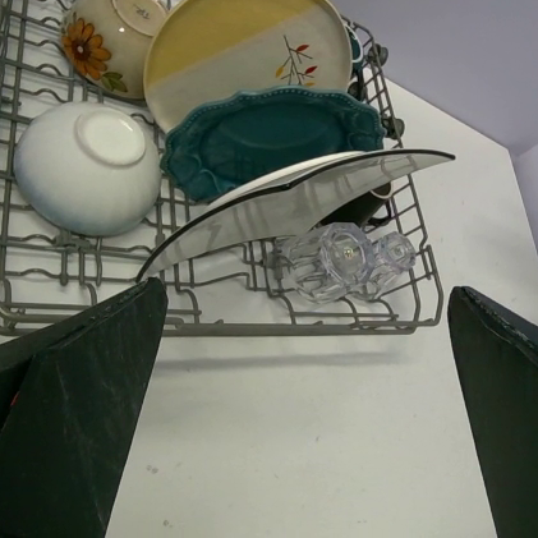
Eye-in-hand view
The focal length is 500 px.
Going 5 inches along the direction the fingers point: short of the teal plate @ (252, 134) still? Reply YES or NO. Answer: YES
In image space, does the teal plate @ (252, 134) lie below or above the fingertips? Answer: above
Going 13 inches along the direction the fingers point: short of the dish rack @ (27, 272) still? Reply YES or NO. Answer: NO
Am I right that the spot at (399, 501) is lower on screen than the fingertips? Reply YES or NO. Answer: YES
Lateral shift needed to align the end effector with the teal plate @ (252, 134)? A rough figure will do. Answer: 6 centimeters left
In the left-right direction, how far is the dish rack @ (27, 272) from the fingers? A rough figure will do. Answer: 23 centimeters left
